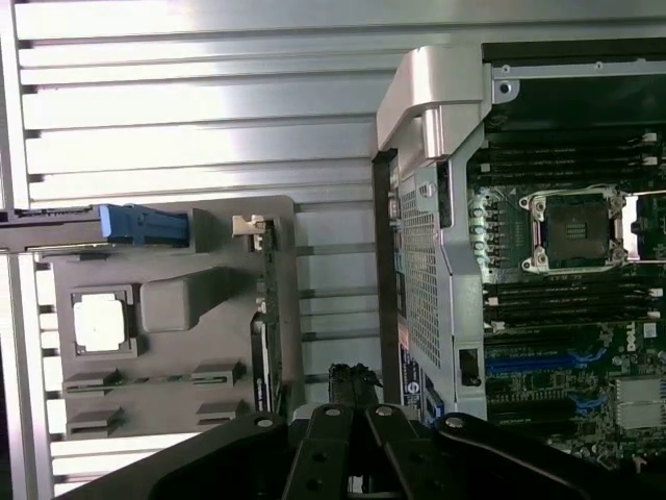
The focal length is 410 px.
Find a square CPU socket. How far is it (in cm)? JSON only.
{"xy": [577, 234], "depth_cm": 36.5}
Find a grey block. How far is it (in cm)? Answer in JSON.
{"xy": [174, 302], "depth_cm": 23.1}
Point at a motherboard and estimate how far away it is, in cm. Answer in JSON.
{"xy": [567, 205], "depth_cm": 36.4}
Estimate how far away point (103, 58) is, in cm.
37.0
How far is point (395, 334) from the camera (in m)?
0.366
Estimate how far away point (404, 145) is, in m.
0.315
